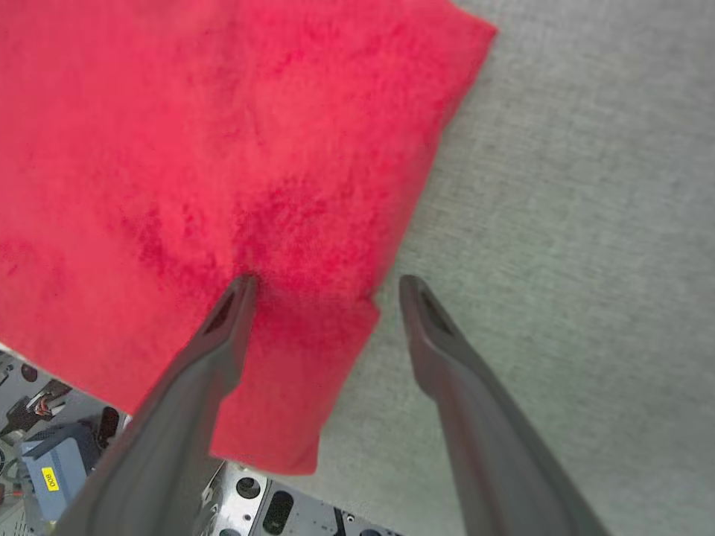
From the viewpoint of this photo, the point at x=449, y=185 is 0.112m away.
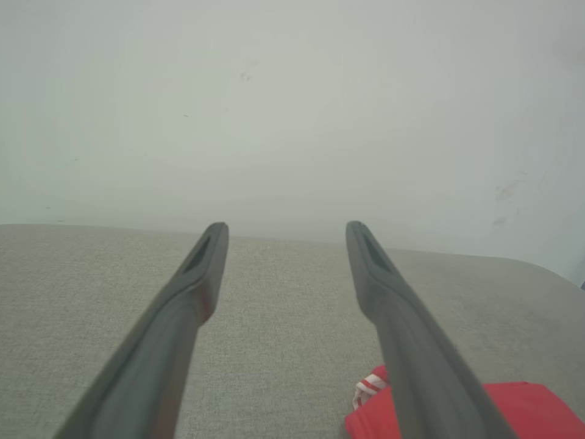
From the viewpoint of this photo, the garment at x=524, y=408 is 0.263m away.
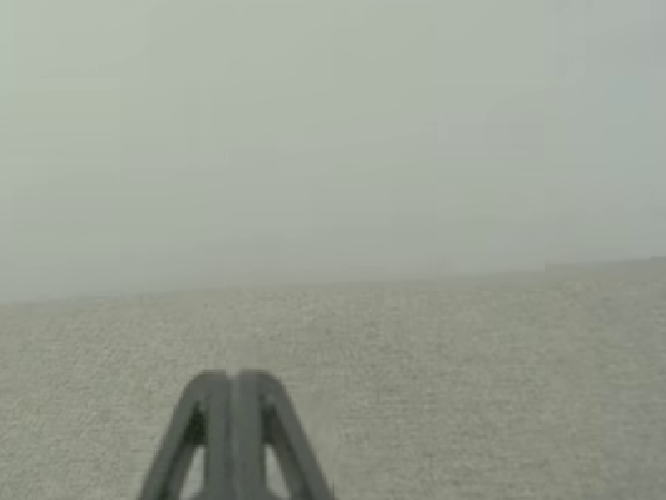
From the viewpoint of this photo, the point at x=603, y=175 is 0.633m away.
